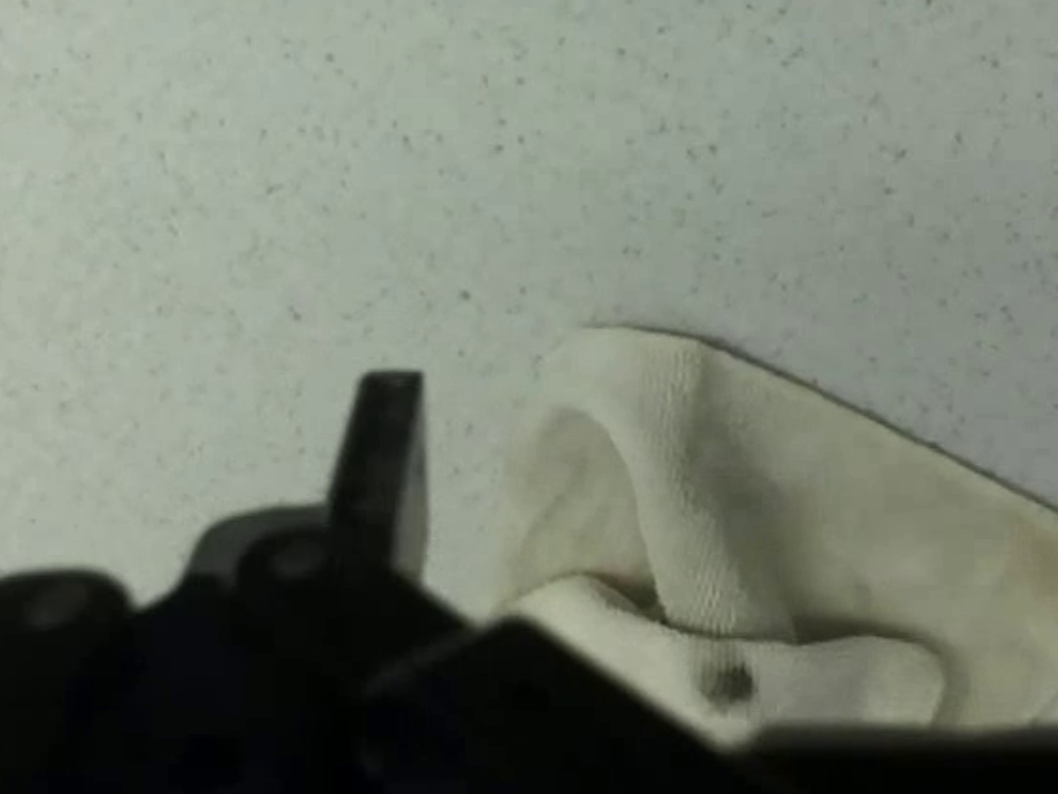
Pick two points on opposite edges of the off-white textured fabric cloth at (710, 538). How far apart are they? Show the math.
Actual size ≈ 17.8 cm
Edges: (517, 445), (1049, 702)
Size in the image = √((1049 - 517)² + (702 - 445)²) = 591 px
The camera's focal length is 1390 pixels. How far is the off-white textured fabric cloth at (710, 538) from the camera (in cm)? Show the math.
Distance from the camera = focal length × actual size / size in the image = 1390 × 17.8 / 591 = 41.9 cm
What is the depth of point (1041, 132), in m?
0.371
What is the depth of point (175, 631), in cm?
11.4
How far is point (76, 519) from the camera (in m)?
0.425
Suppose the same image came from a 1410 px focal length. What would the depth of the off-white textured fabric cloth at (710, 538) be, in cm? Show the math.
Distance from the camera = focal length × actual size / size in the image = 1410 × 17.8 / 591 = 42.5 cm
